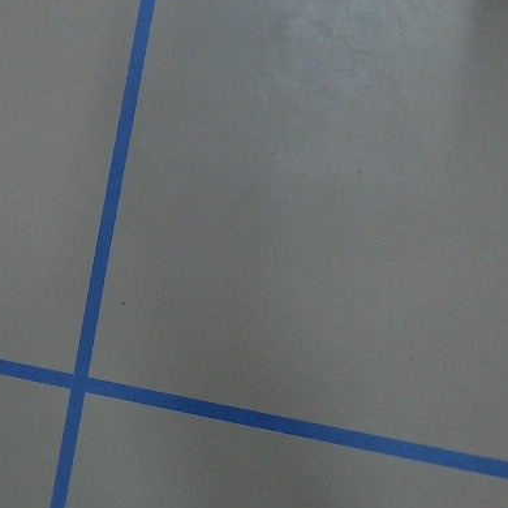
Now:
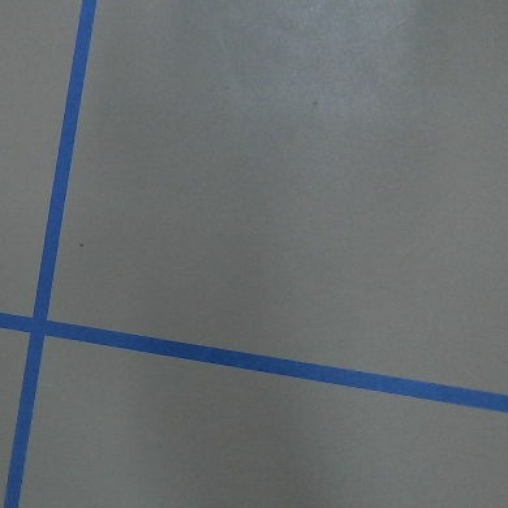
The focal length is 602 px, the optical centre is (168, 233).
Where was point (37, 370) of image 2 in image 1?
[76, 426]
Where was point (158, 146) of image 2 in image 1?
[201, 209]
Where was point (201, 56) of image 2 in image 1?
[246, 121]
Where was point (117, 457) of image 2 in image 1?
out of view
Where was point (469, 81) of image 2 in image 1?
out of view
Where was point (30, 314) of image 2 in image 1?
[71, 370]
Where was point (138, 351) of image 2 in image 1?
[178, 410]
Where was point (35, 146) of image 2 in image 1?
[80, 204]
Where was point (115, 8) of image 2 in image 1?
[161, 71]
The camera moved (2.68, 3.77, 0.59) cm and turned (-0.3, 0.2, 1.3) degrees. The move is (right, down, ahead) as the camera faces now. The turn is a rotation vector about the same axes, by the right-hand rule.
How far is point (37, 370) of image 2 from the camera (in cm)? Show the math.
Same point in image 1: (76, 426)
Lens distortion: small
With the camera's turn undone = (76, 426) rotated by (0.3, -0.2, -1.3) degrees = (78, 425)
Parallax in y = 425 - 370 = 55 px
Pixels from centre = 425 - 233 = 192 px
Depth = (focal length * move down - pixels from centre * move ahead) / parallax = (602 * 3.77 - 192 * 0.59) / 55 = (2269.54 - 113.28) / 55 = 2156.26 / 55 = 39.2 cm
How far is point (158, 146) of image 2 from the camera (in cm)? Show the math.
Same point in image 1: (201, 209)
Lens distortion: small
With the camera's turn undone = (201, 209) rotated by (0.3, -0.2, -1.3) degrees = (198, 205)
Parallax in y = 205 - 146 = 59 px
Pixels from centre = 205 - 233 = -28 px
Depth = (focal length * move down - pixels from centre * move ahead) / parallax = (602 * 3.77 - (-28) * 0.59) / 59 = (2269.54 - (-16.52)) / 59 = 2286.06 / 59 = 38.7 cm
